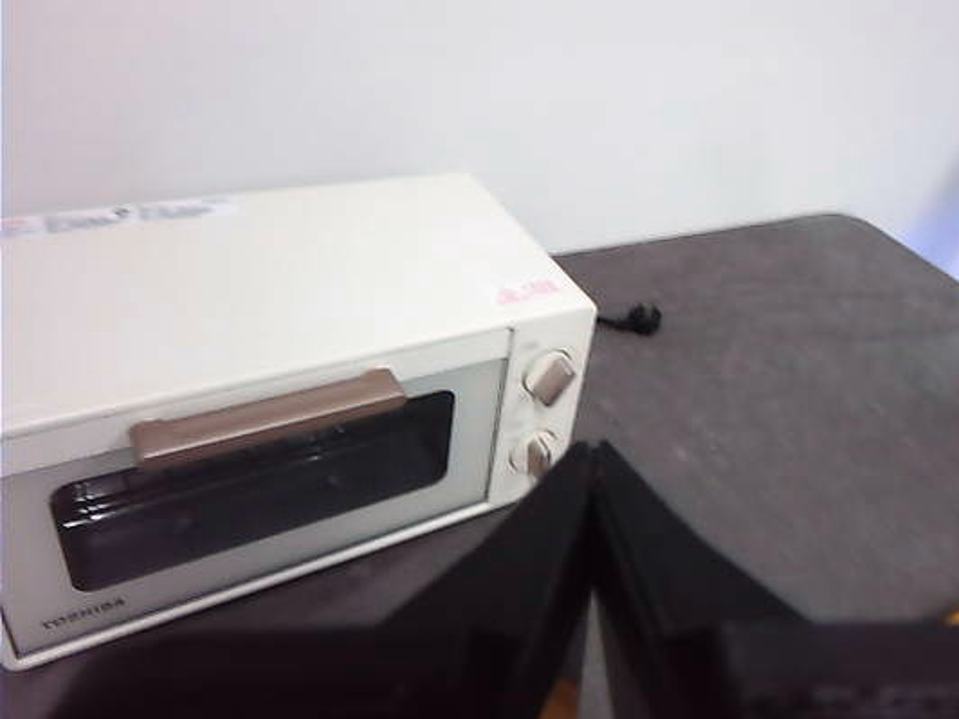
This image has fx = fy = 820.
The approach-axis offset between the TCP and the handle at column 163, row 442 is 0.25 m.
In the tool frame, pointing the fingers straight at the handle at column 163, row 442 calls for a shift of 0.21 m left and 0.13 m down.
